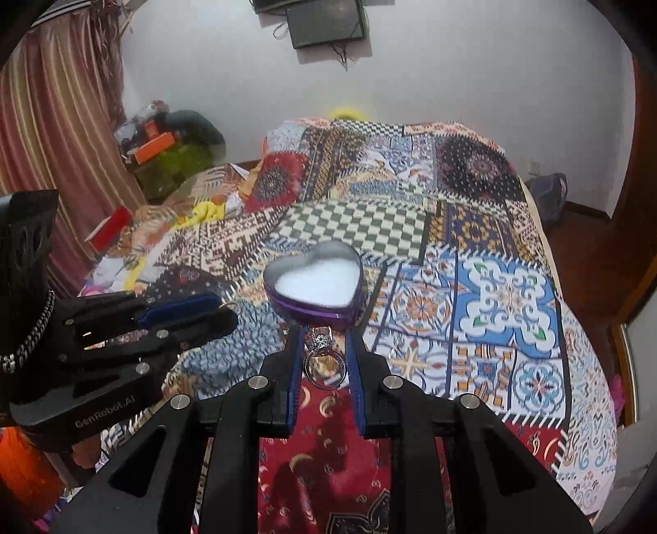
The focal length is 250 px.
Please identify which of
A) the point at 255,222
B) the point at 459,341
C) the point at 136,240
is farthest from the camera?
the point at 136,240

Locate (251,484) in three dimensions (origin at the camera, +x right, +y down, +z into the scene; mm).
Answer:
(-16, 50, 43)

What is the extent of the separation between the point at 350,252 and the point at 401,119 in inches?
52.64

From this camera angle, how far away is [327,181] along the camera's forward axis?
61.9cm

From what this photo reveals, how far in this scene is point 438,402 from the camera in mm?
68

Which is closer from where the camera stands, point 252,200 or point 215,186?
point 252,200

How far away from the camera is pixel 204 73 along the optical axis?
3.902 feet

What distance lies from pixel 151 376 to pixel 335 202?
34.1 cm

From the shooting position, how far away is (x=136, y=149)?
3.862ft

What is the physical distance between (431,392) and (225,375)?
0.542ft

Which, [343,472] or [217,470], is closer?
[217,470]

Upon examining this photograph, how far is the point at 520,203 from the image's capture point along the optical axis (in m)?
0.46

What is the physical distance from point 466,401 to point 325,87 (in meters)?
1.56

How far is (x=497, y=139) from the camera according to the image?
3.509 feet

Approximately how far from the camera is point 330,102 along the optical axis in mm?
1248

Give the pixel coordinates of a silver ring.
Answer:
(325, 364)

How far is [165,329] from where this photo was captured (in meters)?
0.12

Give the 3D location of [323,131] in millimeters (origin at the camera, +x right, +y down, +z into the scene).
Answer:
(10, -426, 687)
